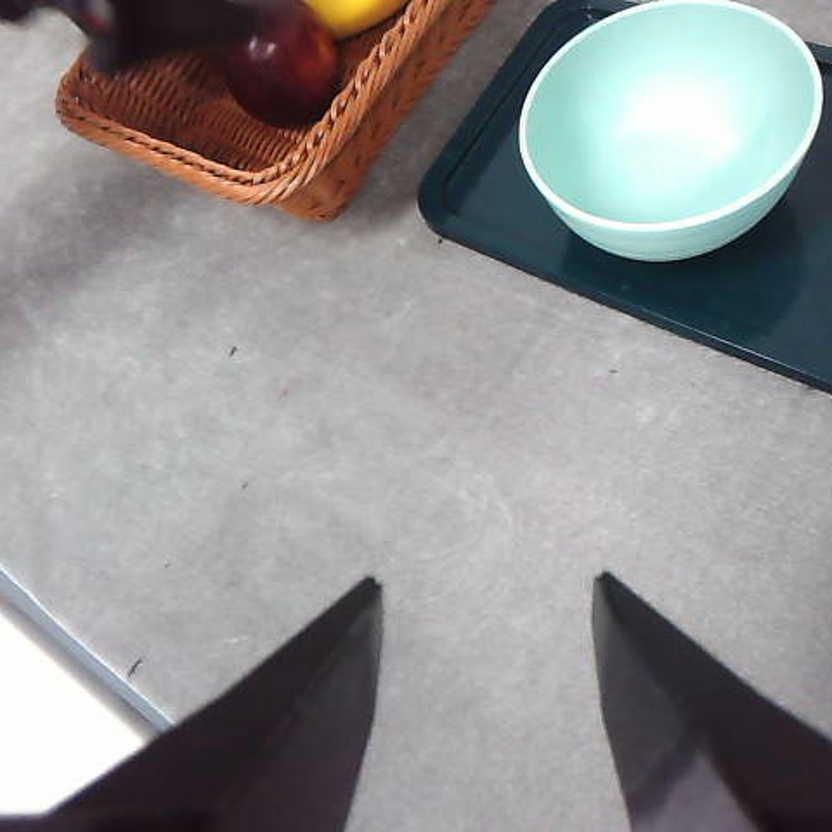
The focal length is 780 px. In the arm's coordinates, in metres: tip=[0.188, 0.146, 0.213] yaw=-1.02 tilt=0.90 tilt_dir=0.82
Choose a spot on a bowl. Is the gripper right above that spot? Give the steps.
Bowl: pixel (669, 120)
Going straight down, the gripper lands at: (646, 731)
Gap right in the picture: about 0.038 m
Gap up in the picture: about 0.269 m
Picture right, in the arm's axes = (cos(yaw), sin(yaw)) = (cos(-1.02), sin(-1.02)) = (0.523, -0.852)
Picture up, in the arm's axes = (-sin(yaw), cos(yaw)) = (0.852, 0.523)
Move = gap right * picture right + gap up * picture up = 0.038 * (0.523, -0.852) + 0.269 * (0.852, 0.523) = (0.249, 0.108) m
Target = tip + move = (0.188, 0.146) + (0.249, 0.108) = (0.437, 0.254) m
Length of the move = sqrt(0.249^2 + 0.108^2) = 0.271 m
Lined up (within 0.02 m)? 0.271 >= 0.02, so no
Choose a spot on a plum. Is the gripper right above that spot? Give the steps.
Plum: pixel (283, 68)
Going straight down, the gripper lands at: (646, 731)
Gap right in the picture: about -0.150 m
Gap up in the picture: about 0.318 m
Picture right, in the arm's axes = (cos(yaw), sin(yaw)) = (cos(-1.02), sin(-1.02)) = (0.523, -0.852)
Picture up, in the arm's axes = (-sin(yaw), cos(yaw)) = (0.852, 0.523)
Move = gap right * picture right + gap up * picture up = -0.150 * (0.523, -0.852) + 0.318 * (0.852, 0.523) = (0.192, 0.294) m
Target = tip + move = (0.188, 0.146) + (0.192, 0.294) = (0.380, 0.440) m
Length of the move = sqrt(0.192^2 + 0.294^2) = 0.351 m
Lined up (within 0.02 m)? 0.351 >= 0.02, so no
